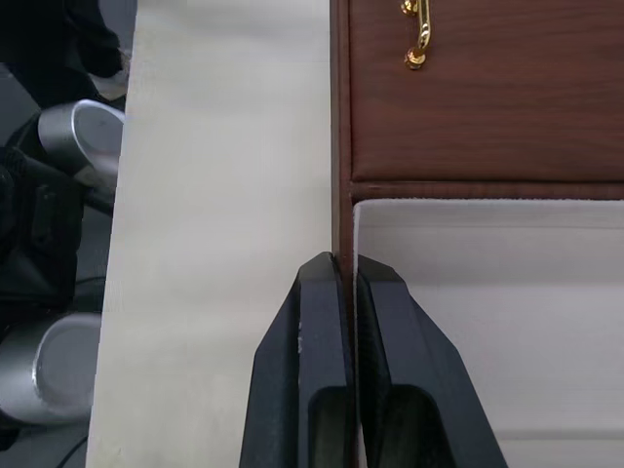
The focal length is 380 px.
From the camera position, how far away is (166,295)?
218mm

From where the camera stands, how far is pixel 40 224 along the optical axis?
0.31 m

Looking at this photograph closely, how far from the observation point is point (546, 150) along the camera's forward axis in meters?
0.09

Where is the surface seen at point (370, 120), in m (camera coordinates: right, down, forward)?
(0.015, -0.027, 0.089)

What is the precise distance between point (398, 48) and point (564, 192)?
5.2 centimetres

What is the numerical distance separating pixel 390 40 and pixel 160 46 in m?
0.27

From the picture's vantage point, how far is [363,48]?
95 mm

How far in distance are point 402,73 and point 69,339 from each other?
339 millimetres

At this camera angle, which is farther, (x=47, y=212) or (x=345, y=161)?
(x=47, y=212)

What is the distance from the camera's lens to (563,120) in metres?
0.09

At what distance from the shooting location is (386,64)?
0.308 ft

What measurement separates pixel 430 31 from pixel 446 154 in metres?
0.03

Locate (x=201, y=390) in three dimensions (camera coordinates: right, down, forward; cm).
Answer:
(-5.6, 8.0, 19.8)

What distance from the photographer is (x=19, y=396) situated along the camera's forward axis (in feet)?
0.94

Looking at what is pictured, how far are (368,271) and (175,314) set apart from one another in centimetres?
16.4

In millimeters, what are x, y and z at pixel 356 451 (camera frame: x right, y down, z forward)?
(8, 37, 66)

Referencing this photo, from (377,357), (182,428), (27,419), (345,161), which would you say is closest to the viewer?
(377,357)

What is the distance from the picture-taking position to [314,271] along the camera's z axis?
79mm

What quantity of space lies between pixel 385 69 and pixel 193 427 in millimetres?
186

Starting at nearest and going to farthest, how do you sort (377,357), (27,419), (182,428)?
(377,357) → (182,428) → (27,419)

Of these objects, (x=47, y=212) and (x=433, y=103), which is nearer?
(x=433, y=103)

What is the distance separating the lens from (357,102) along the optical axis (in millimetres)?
91
